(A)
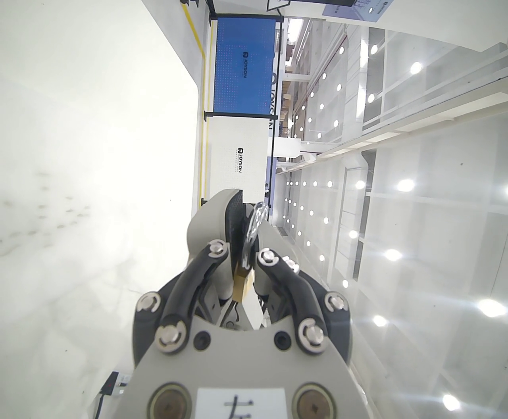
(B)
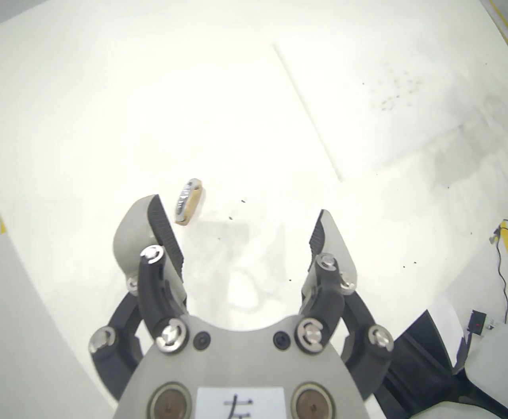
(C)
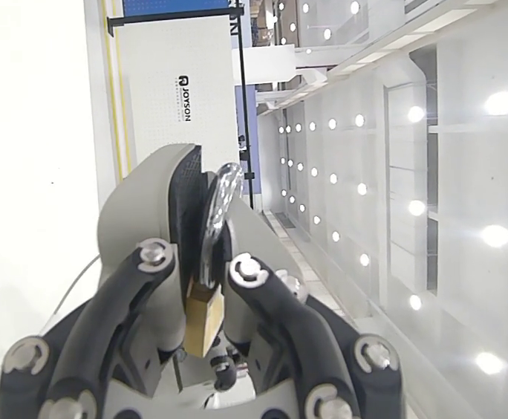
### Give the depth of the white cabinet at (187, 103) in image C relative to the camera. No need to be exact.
269 cm

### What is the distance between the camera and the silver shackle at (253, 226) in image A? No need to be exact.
12 cm

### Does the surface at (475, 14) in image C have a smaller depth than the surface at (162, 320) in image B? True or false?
False

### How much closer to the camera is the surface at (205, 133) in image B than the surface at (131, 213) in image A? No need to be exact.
10 cm

